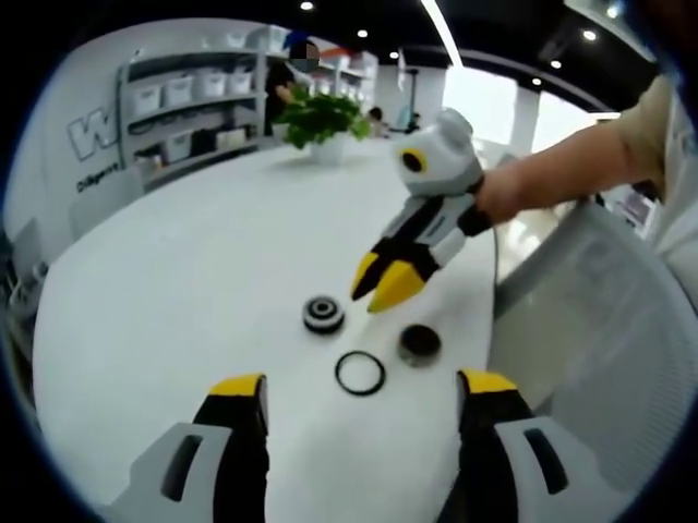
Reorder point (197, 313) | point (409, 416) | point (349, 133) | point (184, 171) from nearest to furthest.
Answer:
point (409, 416) → point (197, 313) → point (349, 133) → point (184, 171)

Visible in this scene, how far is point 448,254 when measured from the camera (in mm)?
178

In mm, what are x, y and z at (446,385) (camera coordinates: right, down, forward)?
(83, 108, 184)

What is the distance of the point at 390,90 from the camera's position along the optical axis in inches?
145.99

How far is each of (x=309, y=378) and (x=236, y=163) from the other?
1035 mm

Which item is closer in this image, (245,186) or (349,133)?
(245,186)

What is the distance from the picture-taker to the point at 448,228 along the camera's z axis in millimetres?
175

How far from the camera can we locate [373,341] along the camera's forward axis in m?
0.224

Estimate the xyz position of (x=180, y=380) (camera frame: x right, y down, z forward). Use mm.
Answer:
(-175, 112, 160)

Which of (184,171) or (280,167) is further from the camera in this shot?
(184,171)

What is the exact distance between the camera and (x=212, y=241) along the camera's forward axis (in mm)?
357

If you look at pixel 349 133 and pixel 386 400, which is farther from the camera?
pixel 349 133

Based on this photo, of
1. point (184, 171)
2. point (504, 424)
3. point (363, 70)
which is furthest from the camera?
point (363, 70)

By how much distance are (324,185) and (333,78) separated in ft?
10.484

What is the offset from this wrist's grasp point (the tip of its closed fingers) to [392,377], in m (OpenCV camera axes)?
(0.028, 0.041, 0.077)

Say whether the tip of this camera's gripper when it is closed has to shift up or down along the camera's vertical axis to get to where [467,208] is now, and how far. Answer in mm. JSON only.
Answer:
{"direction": "up", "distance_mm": 109}

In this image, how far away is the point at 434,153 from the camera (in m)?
0.172

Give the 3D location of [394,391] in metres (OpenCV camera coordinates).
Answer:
(0.032, 0.108, 0.181)

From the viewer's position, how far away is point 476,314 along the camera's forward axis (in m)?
0.254

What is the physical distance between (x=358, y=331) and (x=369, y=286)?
5.3 centimetres

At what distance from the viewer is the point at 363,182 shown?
629 mm

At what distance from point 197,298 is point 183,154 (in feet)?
6.961

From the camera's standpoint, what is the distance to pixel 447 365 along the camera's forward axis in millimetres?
201

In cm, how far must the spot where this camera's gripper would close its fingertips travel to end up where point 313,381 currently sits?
9.1

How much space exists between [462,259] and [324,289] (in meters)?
0.223

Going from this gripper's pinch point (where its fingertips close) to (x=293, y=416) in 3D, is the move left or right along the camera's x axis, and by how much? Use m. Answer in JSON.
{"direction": "left", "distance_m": 0.055}

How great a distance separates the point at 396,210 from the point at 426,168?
295mm
